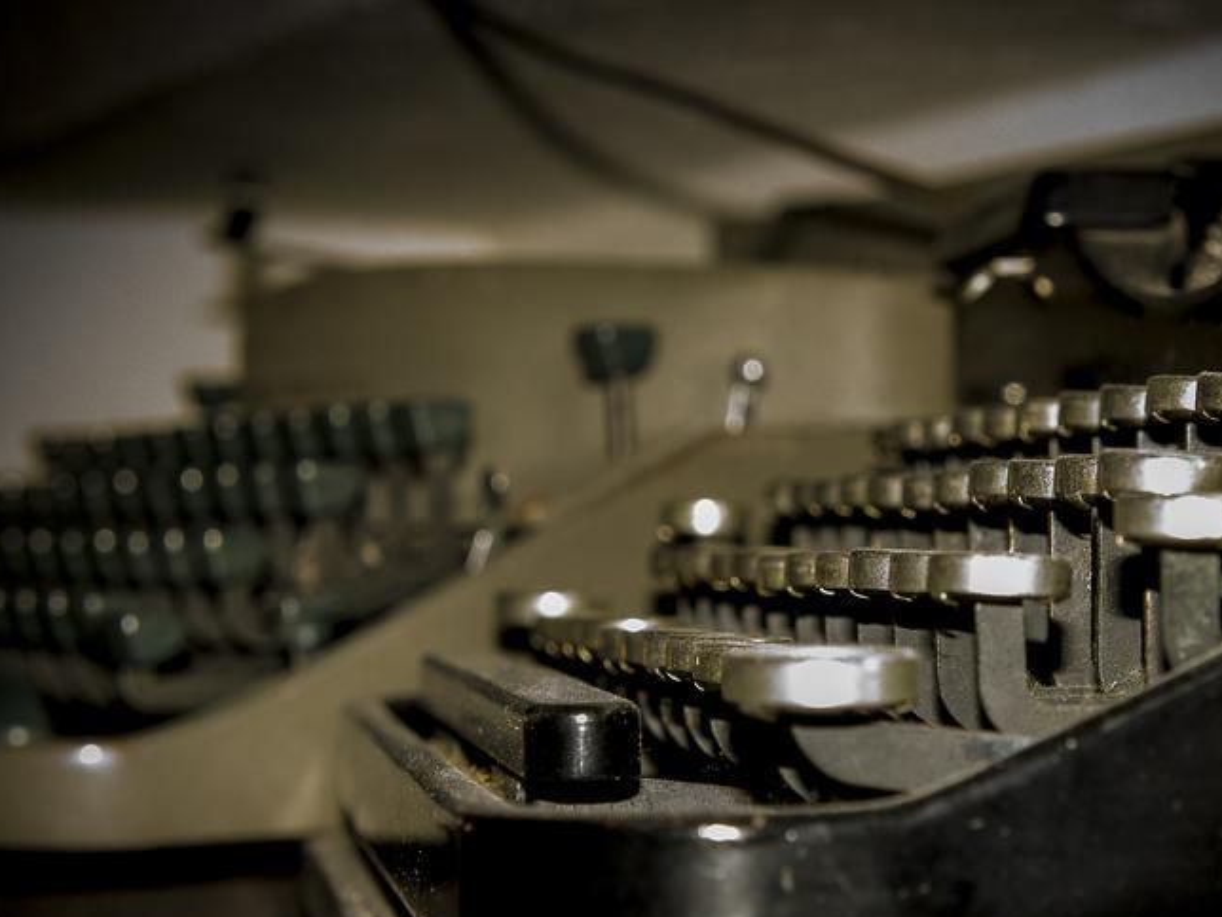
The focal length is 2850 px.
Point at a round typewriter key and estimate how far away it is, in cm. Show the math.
Position in the image: (820, 678)
Edges: (722, 680), (919, 678)
Size in pixels = sqrt((919 - 722)^2 + (680 - 678)^2) = 197 px
Actual size ≈ 1.7 cm
Depth = focal length * actual size / size in pixels = 2850 * 1.7 / 197 = 24.6 cm
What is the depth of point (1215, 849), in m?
0.253
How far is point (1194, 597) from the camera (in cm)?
26.4
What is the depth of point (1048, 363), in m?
0.387
